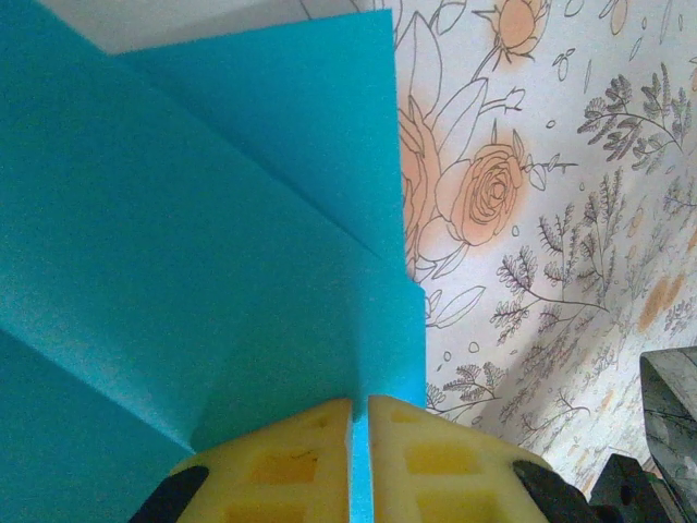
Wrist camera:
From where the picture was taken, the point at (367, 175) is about 0.076 meters away.
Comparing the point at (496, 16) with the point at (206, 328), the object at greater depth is the point at (496, 16).
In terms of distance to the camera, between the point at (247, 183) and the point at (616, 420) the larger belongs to the point at (616, 420).
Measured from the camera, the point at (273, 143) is 0.063 meters away.
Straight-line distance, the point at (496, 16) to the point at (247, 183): 0.064 meters.
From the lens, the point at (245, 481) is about 0.061 meters away.
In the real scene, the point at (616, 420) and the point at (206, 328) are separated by 0.353 meters, point to point.
